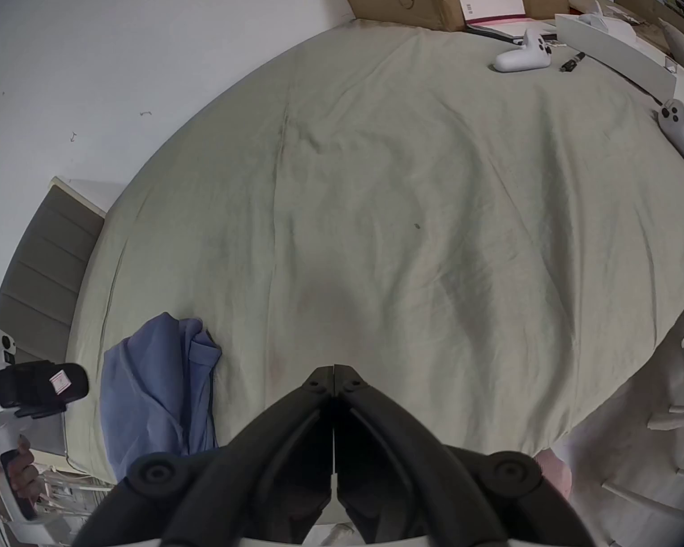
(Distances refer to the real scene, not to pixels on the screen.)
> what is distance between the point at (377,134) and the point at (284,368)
about 260 mm
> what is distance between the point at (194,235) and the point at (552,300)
about 410 mm
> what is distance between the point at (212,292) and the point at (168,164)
about 602 mm
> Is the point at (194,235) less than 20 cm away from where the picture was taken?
no
